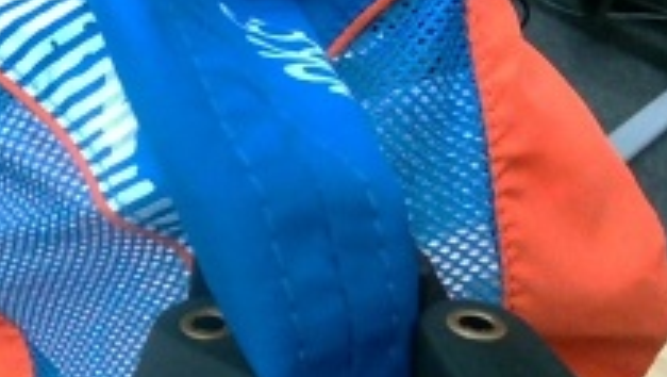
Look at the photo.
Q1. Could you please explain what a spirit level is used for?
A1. A spirit level is used to check whether a surface is perfectly horizontal or vertical.

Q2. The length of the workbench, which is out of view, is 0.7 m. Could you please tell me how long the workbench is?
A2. 0.7 m

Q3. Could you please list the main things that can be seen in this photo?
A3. There is a blue, white and orange fabric item with mesh panels and a wide blue band, plus two dark gripper parts with metal-rimmed holes.

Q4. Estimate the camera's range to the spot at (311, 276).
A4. 7.2 cm.

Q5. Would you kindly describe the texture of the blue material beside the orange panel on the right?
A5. An open mesh with small holes

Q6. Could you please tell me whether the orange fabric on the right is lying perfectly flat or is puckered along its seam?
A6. Puckered along its seam

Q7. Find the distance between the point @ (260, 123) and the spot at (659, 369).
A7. 48.1 cm.

